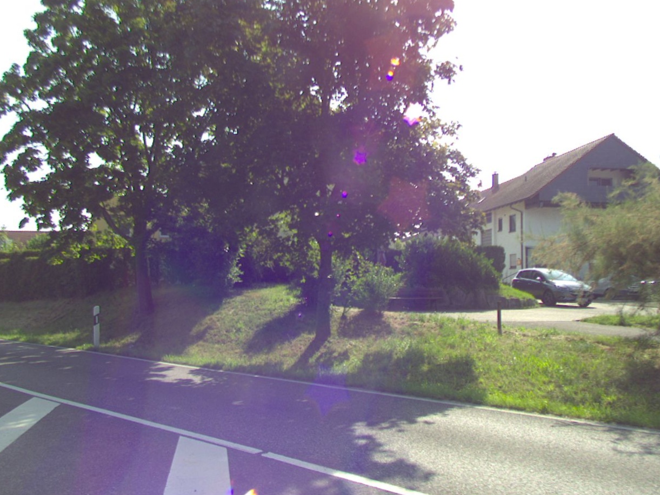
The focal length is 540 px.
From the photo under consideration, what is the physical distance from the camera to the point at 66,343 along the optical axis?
14.3 m

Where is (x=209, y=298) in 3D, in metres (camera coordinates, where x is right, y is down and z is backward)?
(-3.74, 1.54, -16.54)

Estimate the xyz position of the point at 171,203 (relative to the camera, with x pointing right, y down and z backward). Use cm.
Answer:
(-407, -110, -1371)

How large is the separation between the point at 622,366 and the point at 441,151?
17.2 ft

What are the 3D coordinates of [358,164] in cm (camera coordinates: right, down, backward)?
(57, -162, -1100)

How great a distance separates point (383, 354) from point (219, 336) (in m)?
4.86

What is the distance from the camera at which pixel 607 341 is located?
9.98m

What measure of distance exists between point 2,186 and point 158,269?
6524mm

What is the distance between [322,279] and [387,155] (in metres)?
2.99

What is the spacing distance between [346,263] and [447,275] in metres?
6.29

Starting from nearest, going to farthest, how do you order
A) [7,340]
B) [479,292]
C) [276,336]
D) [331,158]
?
[331,158] → [276,336] → [7,340] → [479,292]

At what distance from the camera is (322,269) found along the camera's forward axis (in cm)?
1207

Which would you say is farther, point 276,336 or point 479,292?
point 479,292

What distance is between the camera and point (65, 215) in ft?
55.3

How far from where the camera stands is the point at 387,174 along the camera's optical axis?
483 inches

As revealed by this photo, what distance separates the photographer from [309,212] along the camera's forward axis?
11.1 metres

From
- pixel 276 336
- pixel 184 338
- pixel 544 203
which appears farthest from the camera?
pixel 544 203

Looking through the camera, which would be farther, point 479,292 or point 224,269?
point 479,292

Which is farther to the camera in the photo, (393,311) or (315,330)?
(393,311)

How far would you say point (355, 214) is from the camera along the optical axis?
10.9m

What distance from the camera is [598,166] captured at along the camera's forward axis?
3916 centimetres

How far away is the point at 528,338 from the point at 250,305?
7949mm

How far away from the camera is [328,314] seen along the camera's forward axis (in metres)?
12.0
